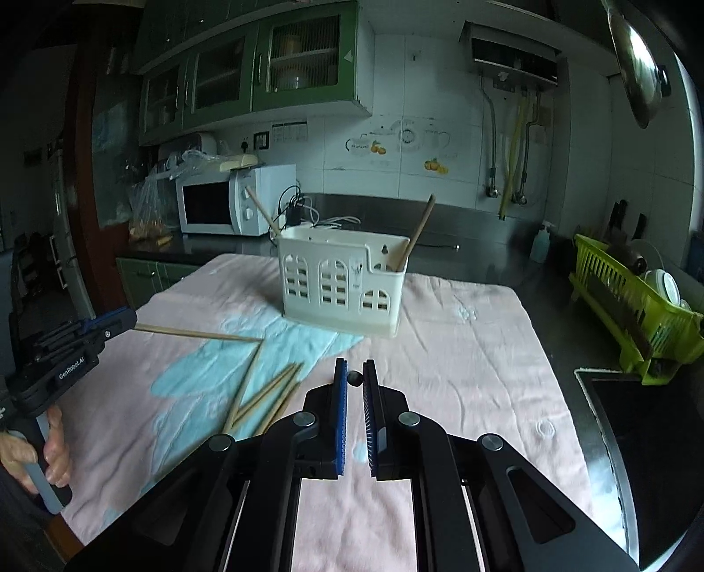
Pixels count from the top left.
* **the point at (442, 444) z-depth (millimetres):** 66
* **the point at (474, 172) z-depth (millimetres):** 936
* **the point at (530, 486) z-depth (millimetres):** 46
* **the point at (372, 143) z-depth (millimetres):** 986
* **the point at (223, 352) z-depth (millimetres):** 366
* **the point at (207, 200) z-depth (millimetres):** 887
